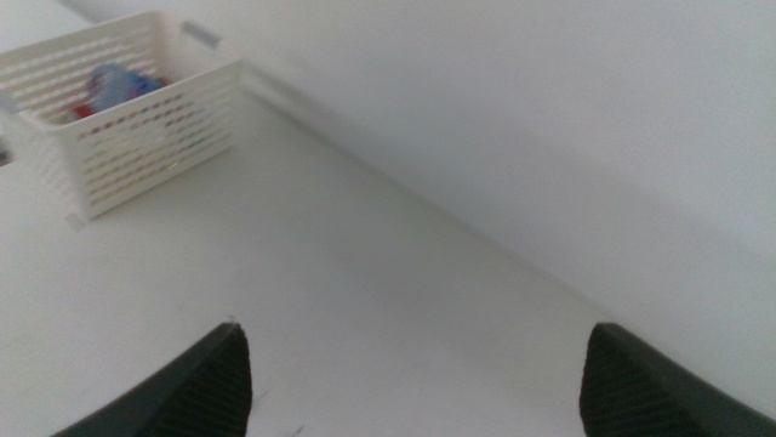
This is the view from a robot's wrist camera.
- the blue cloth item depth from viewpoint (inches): 27.8
